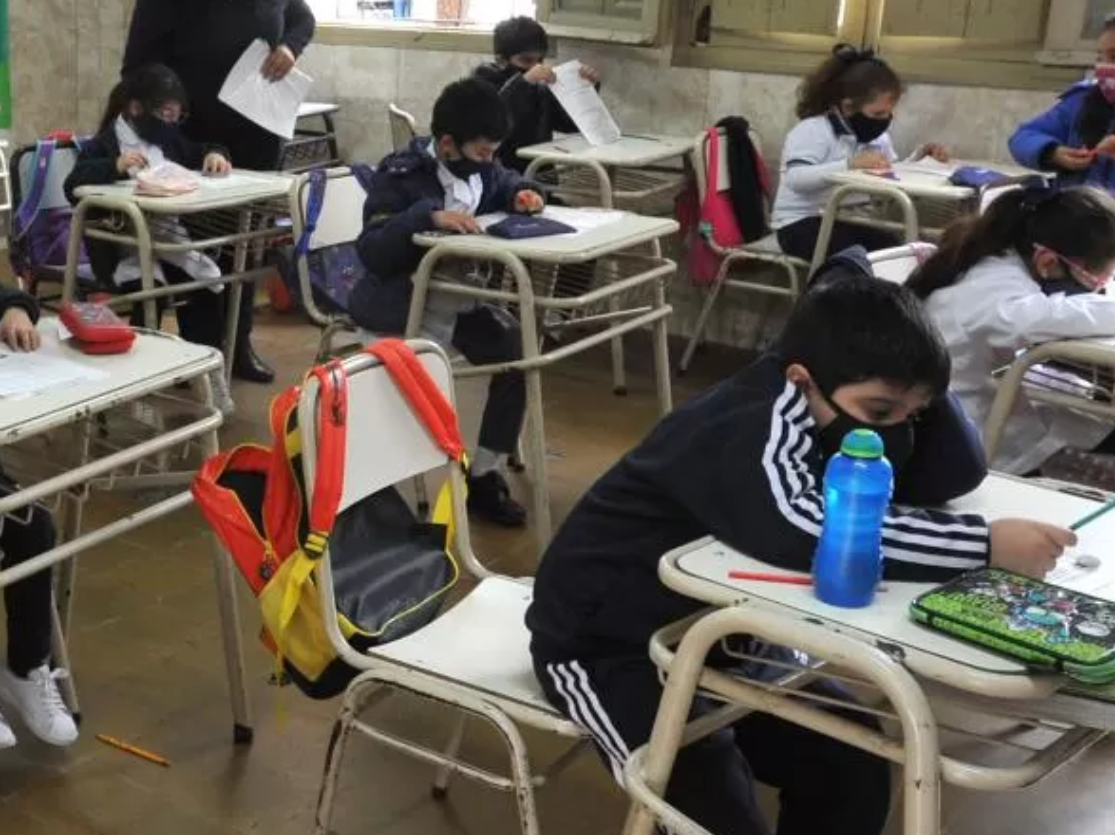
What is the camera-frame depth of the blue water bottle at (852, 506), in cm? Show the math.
Edges: (865, 428), (843, 607)
Actual size parallel to the image plane ≈ 19.3 cm
Size in the image = sqrt((865 - 843)^2 + (607 - 428)^2) = 180 px
Focal length ≈ 1430 px
Depth = focal length * actual size / size in the image = 1430 * 19.3 / 180 = 153.3 cm
